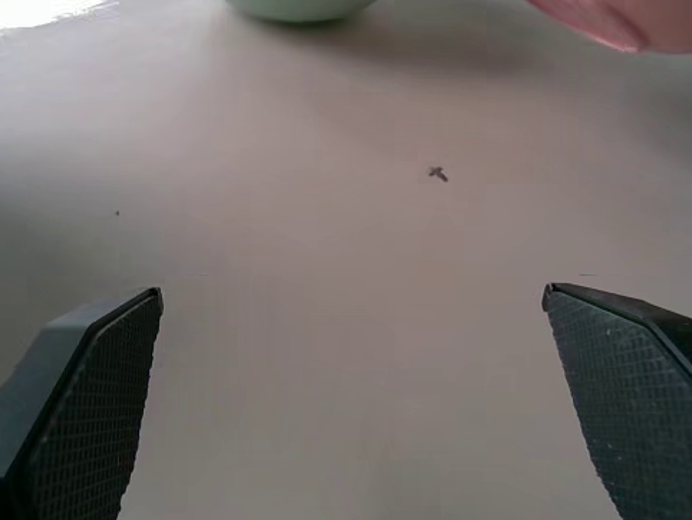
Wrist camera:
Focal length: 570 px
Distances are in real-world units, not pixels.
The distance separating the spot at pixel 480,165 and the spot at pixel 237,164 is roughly 9.7 cm.
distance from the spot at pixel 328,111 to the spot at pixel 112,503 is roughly 20.0 cm
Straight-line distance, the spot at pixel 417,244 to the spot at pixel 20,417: 15.0 cm.
